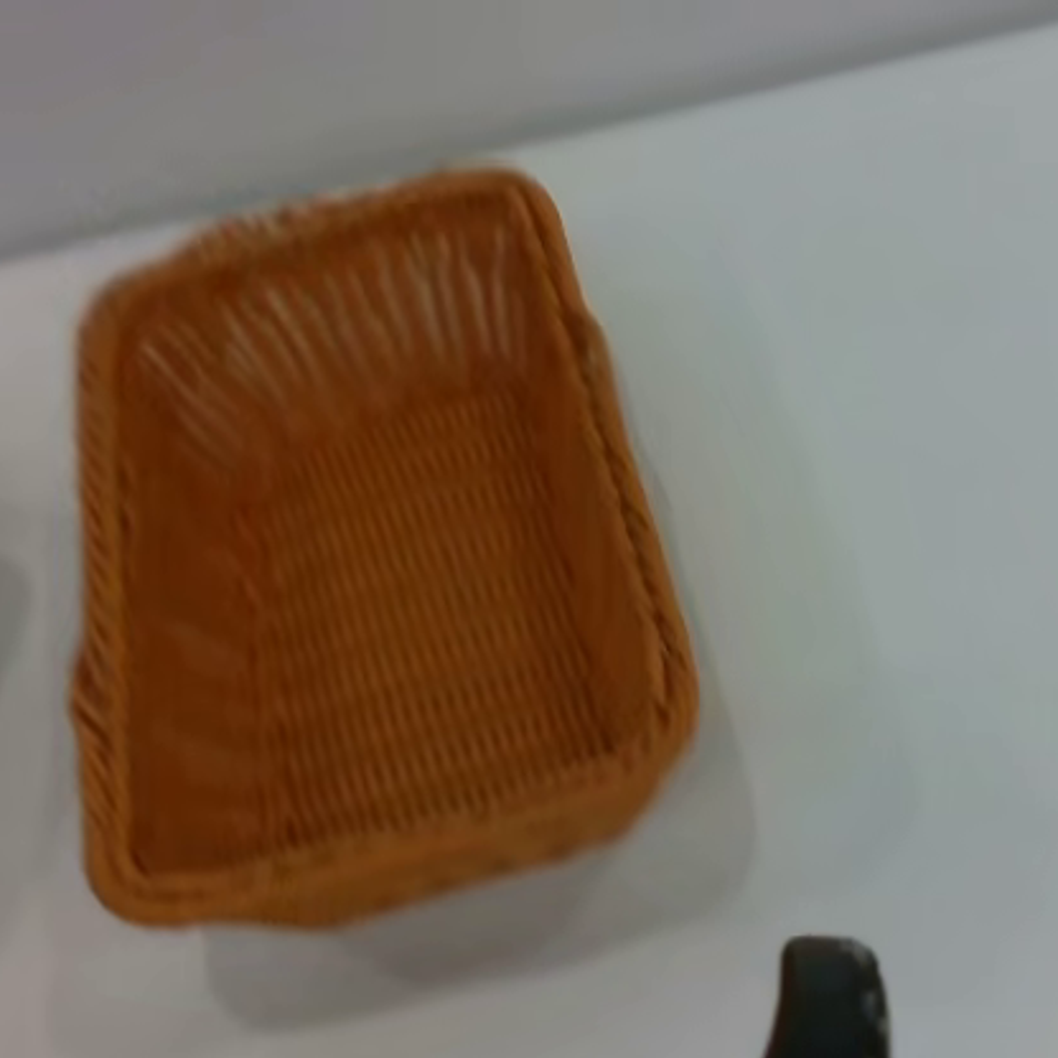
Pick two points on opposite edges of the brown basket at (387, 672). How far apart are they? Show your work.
Real size ≈ 19.2 cm
Opposite edges: (83, 617), (642, 493)
Apparent size = √((642 - 83)² + (617 - 493)²) = 573 px
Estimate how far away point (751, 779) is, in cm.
54.6
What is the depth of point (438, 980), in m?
0.52
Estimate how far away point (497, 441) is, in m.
0.65
